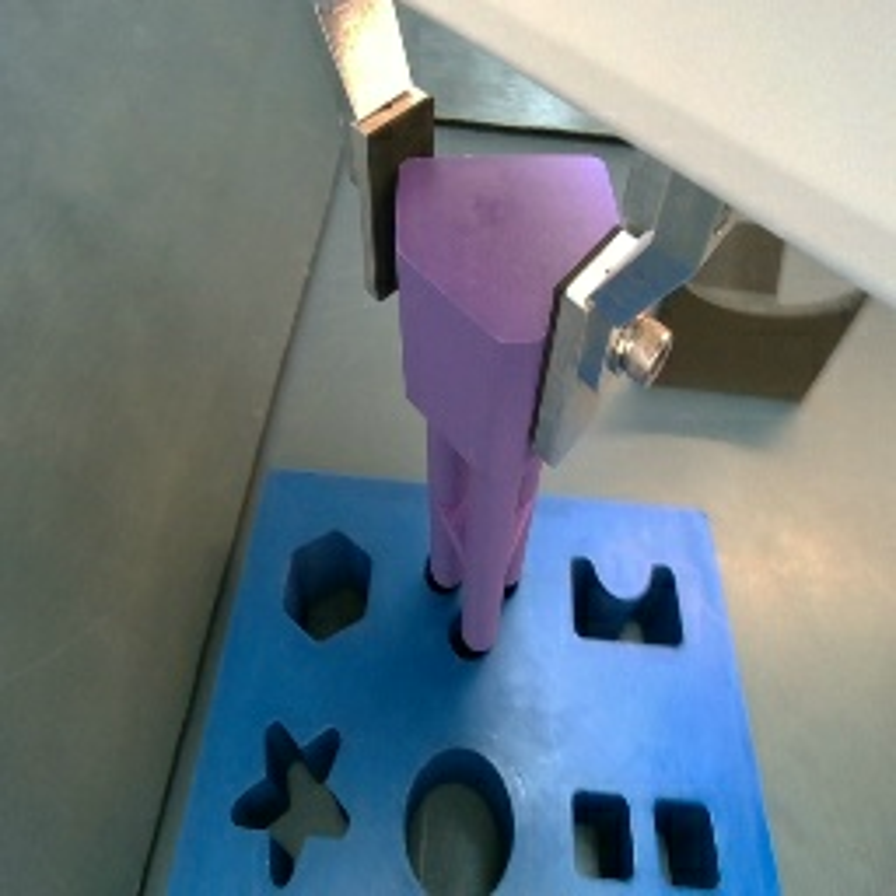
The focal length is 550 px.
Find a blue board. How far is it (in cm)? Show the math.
Position in the image: (607, 715)
Opposite edges: (218, 684), (736, 684)
Apparent span = 736 - 218 = 518 px
True span ≈ 22.6 cm
Distance from the camera = focal length × true span / apparent span = 550 × 22.6 / 518 = 24.0 cm
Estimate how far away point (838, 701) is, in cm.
28.6
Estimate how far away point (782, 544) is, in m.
0.329
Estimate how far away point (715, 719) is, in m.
0.232
